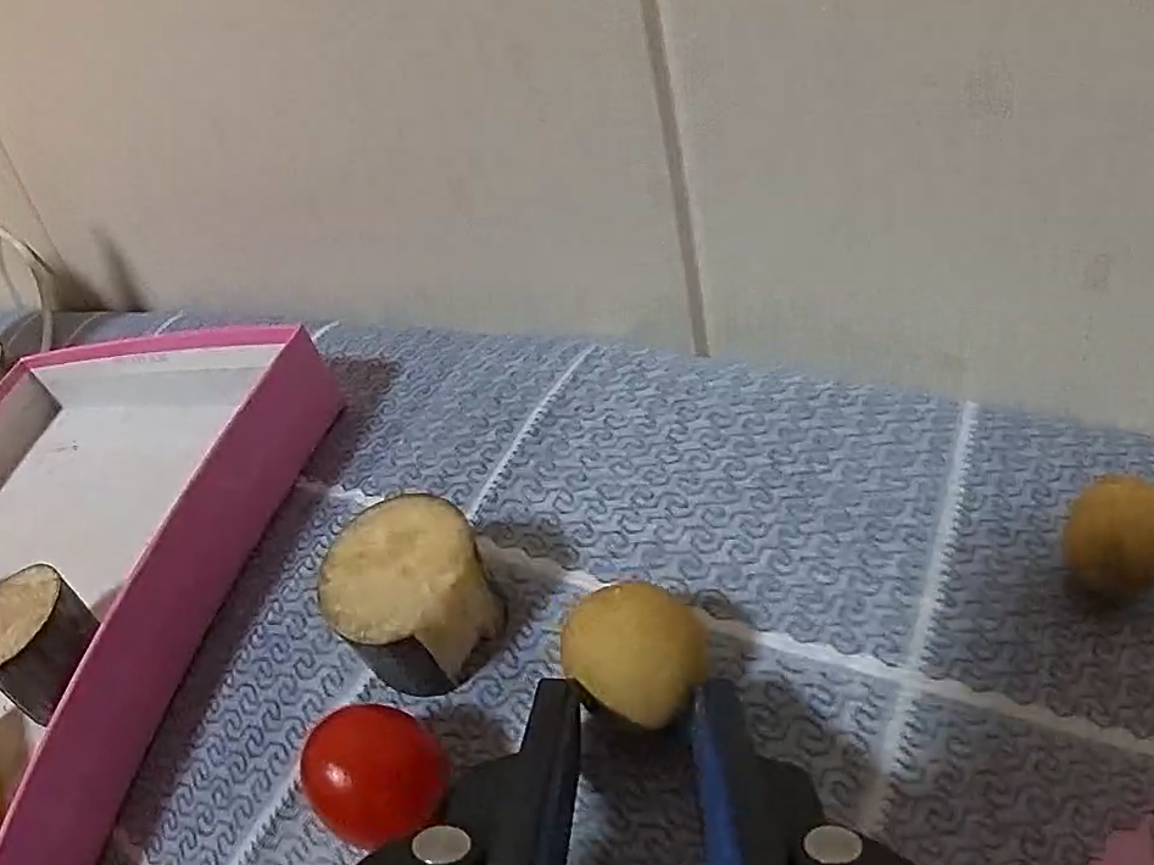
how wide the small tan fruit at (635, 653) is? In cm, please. 2.5 cm
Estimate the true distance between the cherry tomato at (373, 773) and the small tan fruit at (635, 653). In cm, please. 4.8 cm
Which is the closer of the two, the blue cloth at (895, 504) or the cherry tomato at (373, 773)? The cherry tomato
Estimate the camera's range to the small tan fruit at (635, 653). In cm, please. 11.9 cm
